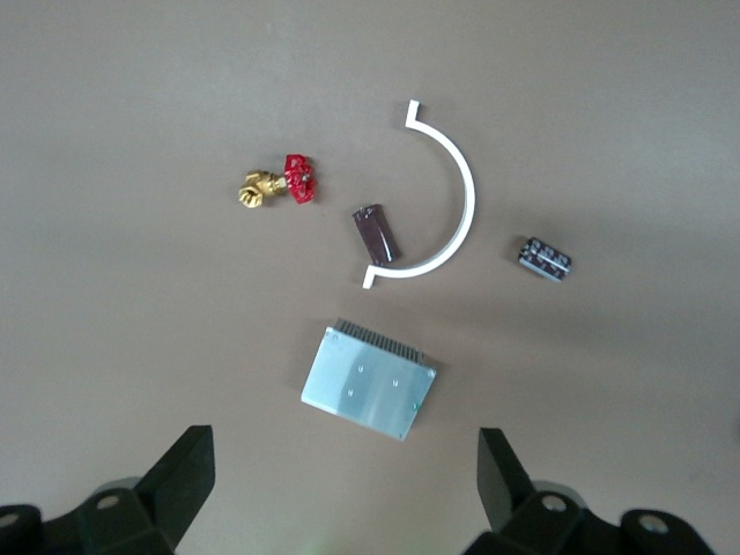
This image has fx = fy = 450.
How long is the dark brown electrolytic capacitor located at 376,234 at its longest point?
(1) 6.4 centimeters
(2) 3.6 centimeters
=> 1
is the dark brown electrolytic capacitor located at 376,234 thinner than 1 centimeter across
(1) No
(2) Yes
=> 1
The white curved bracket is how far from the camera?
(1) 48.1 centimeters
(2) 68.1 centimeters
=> 1
